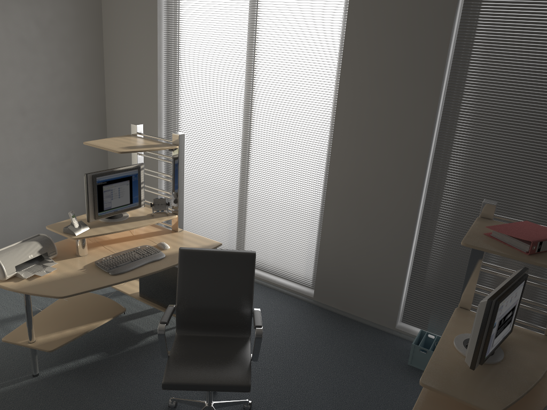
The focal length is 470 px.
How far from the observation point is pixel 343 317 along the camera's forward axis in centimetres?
429

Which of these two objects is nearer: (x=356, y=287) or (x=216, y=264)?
(x=216, y=264)

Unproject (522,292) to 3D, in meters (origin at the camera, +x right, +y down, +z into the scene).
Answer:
(1.28, 0.45, 2.45)

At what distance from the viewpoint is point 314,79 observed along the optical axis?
4007 millimetres

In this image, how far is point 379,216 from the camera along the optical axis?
3926mm

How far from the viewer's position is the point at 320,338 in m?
3.97

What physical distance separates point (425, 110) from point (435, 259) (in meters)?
1.20

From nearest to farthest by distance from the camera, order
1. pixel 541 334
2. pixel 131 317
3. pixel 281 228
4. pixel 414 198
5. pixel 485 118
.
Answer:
1. pixel 541 334
2. pixel 485 118
3. pixel 414 198
4. pixel 131 317
5. pixel 281 228

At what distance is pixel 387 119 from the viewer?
369 cm

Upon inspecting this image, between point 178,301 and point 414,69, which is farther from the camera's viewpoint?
point 414,69

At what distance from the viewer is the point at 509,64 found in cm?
323

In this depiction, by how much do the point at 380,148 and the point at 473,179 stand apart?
28.6 inches

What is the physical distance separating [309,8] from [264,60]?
0.60 m

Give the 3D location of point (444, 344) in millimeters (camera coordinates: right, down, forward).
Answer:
(896, 734, 2488)

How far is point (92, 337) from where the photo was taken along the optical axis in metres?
3.74

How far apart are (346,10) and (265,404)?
2983 millimetres

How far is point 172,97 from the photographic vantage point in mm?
4978

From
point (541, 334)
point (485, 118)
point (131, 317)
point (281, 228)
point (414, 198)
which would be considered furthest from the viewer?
point (281, 228)

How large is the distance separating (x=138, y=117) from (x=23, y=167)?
1.24 meters

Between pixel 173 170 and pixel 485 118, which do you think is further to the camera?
pixel 173 170

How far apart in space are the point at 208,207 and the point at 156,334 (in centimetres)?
157

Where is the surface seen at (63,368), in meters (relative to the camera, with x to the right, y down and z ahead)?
(-1.50, 1.17, 3.39)

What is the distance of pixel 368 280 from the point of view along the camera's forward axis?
13.5 ft
